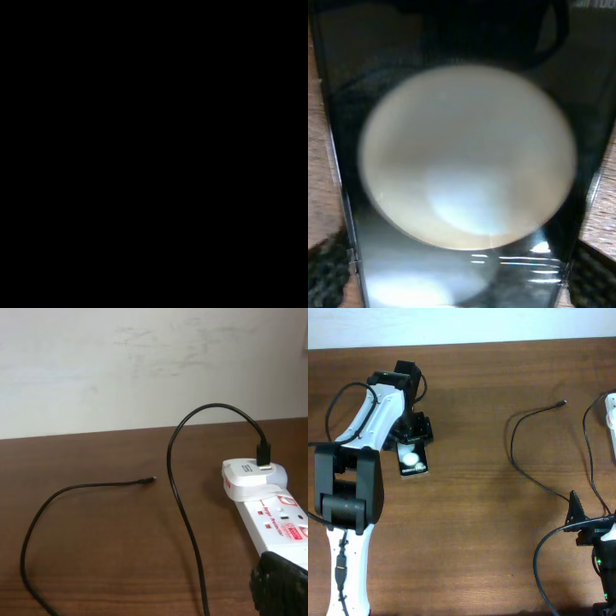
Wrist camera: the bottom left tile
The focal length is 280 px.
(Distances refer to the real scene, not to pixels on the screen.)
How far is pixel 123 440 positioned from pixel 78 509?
23.0 centimetres

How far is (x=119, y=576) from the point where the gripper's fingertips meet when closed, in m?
0.217

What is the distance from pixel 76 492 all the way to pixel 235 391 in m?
0.391

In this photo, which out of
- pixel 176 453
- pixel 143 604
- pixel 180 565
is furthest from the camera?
pixel 176 453

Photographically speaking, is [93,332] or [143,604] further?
[93,332]

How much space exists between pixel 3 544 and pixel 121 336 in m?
0.419

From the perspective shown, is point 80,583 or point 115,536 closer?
point 80,583

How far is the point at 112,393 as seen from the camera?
1.912ft

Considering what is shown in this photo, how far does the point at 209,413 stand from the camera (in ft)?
2.052

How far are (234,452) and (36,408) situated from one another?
419 mm

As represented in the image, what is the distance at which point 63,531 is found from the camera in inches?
13.83

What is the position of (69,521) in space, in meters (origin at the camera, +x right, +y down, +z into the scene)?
(-0.115, 0.081, 0.367)

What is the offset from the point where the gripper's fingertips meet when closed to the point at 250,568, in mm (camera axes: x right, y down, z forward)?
(109, 76, 204)

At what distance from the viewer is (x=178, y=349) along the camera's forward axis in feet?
1.806

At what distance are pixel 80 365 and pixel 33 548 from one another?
0.376 metres

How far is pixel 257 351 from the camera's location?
0.563 meters

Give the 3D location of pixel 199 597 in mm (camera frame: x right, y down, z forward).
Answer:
(43, 130, 270)

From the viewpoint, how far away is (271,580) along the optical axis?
0.089m

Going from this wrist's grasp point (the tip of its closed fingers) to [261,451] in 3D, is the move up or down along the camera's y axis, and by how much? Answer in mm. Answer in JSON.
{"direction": "up", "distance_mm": 47}

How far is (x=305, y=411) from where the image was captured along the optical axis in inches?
24.83

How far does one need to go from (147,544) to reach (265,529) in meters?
0.131

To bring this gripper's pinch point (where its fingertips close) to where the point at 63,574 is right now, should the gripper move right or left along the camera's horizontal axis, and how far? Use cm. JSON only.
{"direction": "left", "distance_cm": 8.8}

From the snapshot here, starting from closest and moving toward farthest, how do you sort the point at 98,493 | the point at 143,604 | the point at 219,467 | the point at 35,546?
the point at 143,604 → the point at 35,546 → the point at 98,493 → the point at 219,467

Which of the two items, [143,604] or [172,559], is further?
[172,559]

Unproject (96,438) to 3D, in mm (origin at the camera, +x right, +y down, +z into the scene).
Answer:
(-126, -51, 595)

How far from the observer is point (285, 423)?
613 mm

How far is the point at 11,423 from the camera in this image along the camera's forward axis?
59.9 cm
